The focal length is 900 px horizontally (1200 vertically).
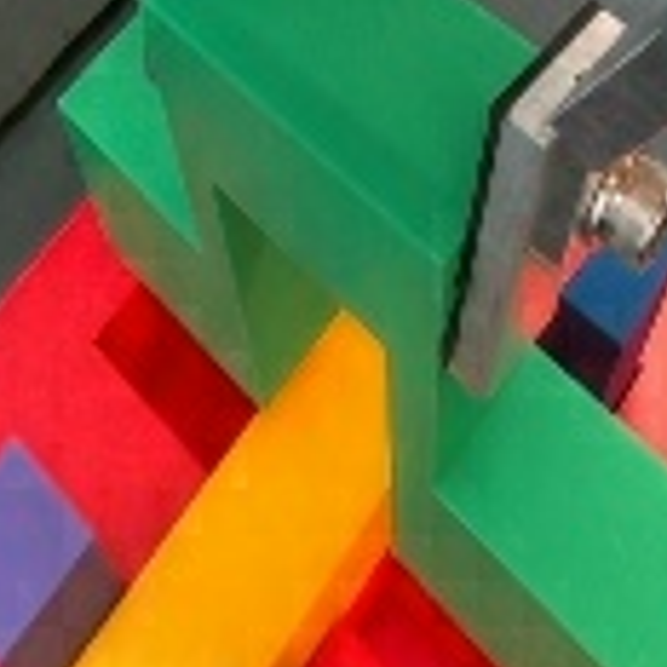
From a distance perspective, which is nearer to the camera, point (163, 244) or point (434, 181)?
point (434, 181)

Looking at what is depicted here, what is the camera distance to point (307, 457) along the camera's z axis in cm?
23.3

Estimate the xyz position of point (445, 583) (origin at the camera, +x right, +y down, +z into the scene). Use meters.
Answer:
(0.025, 0.042, 0.201)

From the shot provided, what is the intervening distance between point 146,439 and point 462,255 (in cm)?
15.9

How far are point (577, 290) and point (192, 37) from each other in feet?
0.369

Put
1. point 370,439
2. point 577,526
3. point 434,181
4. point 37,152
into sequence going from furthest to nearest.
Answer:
point 37,152 → point 370,439 → point 577,526 → point 434,181

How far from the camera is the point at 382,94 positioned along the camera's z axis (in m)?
0.139

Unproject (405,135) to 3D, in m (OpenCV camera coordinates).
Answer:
(0.011, -0.022, 0.136)

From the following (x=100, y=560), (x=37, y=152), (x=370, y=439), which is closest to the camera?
(x=100, y=560)

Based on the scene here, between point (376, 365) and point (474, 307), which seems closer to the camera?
point (474, 307)

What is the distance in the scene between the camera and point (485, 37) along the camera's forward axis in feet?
0.467

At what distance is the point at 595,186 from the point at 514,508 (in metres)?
0.072

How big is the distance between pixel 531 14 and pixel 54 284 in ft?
0.743

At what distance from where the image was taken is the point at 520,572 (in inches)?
6.70

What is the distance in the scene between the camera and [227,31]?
146mm

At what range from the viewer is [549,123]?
0.112m

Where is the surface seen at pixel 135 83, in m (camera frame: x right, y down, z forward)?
(-0.050, -0.047, 0.222)

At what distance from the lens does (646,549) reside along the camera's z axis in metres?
0.170

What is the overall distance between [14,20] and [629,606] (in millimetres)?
316

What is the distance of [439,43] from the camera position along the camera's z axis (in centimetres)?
14.3

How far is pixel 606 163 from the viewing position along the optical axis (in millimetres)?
111

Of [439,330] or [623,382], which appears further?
[623,382]

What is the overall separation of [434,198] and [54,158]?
0.285m
